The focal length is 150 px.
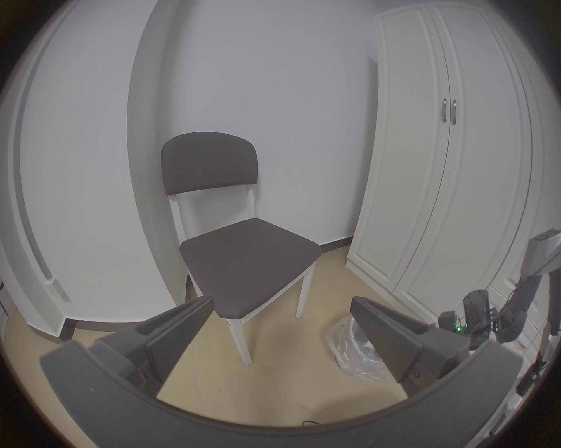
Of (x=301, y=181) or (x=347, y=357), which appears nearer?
(x=347, y=357)

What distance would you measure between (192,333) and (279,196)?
0.811 m

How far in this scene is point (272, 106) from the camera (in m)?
0.612

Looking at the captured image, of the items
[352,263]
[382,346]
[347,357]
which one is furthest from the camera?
[352,263]

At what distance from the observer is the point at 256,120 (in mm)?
614

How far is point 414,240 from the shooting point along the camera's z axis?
0.594 m

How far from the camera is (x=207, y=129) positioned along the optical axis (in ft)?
1.795

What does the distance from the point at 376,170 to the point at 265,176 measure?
0.621m

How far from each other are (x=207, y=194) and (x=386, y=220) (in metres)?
0.942

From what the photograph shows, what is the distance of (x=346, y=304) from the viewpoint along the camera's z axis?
77.2 cm

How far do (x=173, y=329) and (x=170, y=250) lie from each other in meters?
0.700

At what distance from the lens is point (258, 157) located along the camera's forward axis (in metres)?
0.699

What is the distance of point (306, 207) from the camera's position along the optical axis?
959 millimetres

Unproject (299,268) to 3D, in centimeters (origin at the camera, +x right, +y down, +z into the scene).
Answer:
(5.2, 12.0, 41.5)

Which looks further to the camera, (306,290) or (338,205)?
(338,205)

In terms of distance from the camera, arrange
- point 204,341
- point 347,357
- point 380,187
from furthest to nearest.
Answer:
point 380,187
point 204,341
point 347,357

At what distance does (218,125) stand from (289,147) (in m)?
0.368

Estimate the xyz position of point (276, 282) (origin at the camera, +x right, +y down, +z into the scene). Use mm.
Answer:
(-10, 141, 358)

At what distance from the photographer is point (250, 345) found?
0.550 metres

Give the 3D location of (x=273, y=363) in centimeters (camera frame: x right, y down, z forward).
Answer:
(-3.0, 56.5, 48.2)

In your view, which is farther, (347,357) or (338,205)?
(338,205)

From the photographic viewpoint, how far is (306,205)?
0.954m

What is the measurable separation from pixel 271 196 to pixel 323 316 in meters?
0.701
